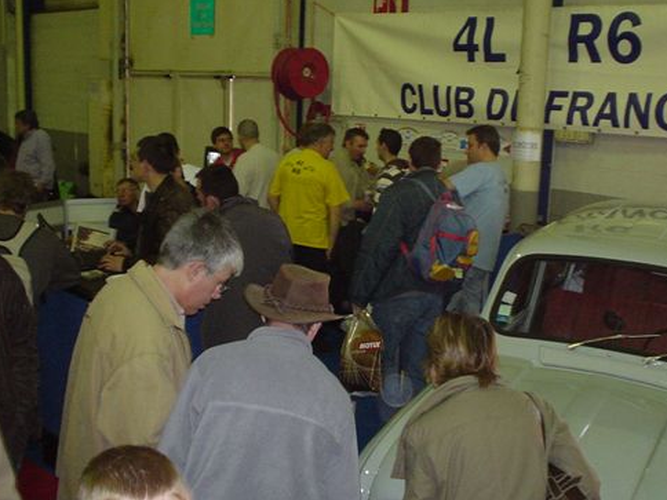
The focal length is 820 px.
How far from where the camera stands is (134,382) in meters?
2.57

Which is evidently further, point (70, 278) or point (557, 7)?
point (557, 7)

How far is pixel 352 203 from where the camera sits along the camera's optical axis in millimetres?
7833

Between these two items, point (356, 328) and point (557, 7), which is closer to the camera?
point (356, 328)

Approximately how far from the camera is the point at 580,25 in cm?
744

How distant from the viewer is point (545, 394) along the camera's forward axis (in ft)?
12.3

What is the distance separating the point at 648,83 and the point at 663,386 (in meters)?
4.06

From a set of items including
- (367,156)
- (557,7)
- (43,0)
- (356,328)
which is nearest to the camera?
(356,328)

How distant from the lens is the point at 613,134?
7.47 m

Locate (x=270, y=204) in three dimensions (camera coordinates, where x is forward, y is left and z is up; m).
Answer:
(6.97, 0.53, 0.38)

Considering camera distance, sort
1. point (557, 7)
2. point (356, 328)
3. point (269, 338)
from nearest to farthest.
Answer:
point (269, 338) → point (356, 328) → point (557, 7)

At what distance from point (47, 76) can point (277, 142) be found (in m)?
6.58

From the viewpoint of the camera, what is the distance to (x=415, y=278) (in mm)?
5126

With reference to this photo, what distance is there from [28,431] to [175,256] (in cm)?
117

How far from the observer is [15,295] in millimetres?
3056

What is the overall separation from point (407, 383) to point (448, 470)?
2937 millimetres

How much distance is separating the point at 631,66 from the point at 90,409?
5.91 meters

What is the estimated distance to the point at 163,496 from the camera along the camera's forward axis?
1582mm

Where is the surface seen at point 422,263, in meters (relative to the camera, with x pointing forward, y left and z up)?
(4.97, -0.54, -0.08)

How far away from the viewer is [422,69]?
872 cm

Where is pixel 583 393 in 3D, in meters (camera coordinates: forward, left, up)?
(3.75, -1.16, -0.66)

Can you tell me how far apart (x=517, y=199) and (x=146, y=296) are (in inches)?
216

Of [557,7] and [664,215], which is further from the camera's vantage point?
[557,7]
